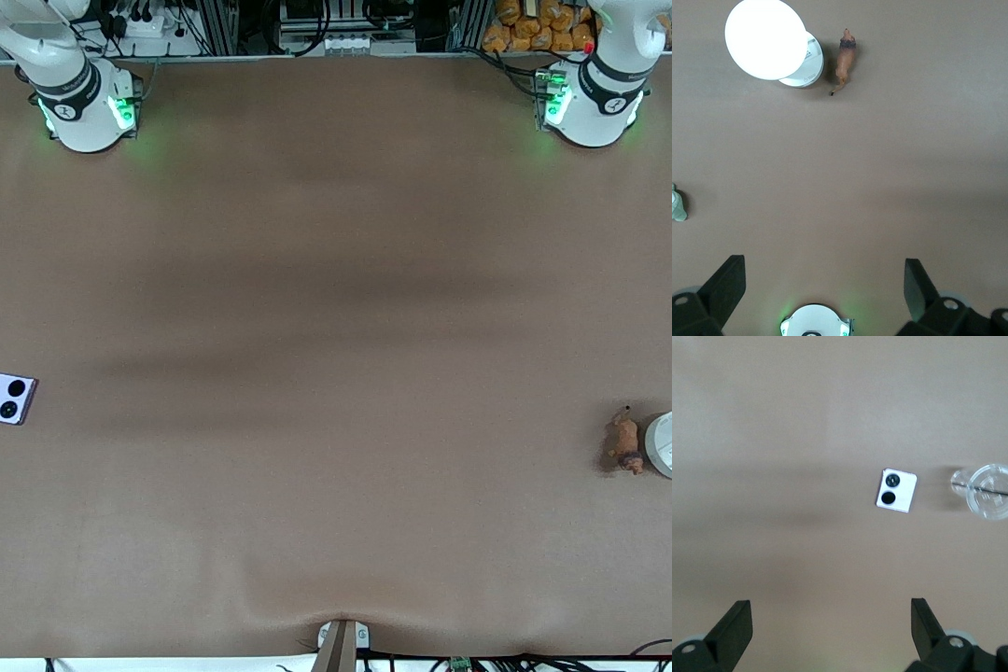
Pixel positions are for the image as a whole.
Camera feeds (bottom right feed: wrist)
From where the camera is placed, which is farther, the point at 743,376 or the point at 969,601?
the point at 969,601

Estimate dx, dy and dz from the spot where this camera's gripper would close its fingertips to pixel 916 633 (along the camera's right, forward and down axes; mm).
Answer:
(43, -29, 5)

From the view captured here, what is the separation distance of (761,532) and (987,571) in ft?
1.819

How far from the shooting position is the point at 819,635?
0.710m

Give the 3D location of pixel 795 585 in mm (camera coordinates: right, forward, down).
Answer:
(-111, 684, 203)

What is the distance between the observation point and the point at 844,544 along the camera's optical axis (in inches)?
25.64

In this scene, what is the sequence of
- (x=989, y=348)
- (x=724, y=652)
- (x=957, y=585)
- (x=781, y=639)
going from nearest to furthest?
(x=724, y=652)
(x=989, y=348)
(x=957, y=585)
(x=781, y=639)

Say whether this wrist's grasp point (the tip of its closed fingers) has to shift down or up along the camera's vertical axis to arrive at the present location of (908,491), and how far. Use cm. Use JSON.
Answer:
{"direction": "up", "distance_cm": 8.8}

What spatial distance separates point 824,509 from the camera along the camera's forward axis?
637 millimetres

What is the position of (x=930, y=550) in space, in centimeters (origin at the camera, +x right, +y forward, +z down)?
(21.6, 63.8, 11.1)

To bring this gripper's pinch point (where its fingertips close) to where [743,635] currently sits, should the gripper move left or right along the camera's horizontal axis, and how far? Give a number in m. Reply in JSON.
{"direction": "left", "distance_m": 0.045}

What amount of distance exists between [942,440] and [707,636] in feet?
1.902

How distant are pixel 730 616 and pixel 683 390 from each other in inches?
24.96

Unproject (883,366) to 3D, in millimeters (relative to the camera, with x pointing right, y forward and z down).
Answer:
(90, 561, -288)

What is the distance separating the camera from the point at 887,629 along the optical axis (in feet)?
2.267

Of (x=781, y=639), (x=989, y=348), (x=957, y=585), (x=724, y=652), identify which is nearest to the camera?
(x=724, y=652)

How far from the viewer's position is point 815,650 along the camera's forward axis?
2.364ft

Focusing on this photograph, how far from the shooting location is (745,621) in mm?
144

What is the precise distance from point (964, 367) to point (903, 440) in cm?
19.1

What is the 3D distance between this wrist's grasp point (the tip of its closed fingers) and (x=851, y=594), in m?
0.542

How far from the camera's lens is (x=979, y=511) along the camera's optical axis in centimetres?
48.3

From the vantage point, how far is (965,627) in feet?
2.209

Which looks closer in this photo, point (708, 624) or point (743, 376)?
point (743, 376)

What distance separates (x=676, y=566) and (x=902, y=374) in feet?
2.331

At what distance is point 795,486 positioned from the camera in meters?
0.630

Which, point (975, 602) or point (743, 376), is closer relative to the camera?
point (743, 376)

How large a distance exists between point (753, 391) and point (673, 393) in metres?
0.179
